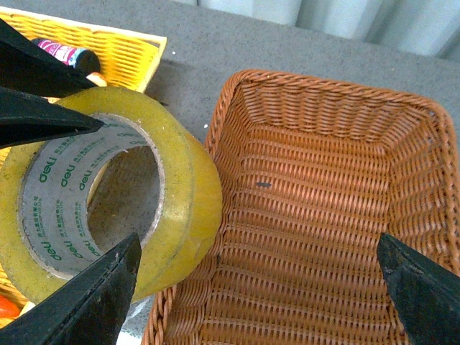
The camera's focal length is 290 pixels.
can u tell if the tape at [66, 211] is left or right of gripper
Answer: left
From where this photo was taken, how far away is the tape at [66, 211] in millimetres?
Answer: 168 millimeters
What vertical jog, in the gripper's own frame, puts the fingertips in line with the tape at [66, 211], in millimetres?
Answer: down by 33 millimeters
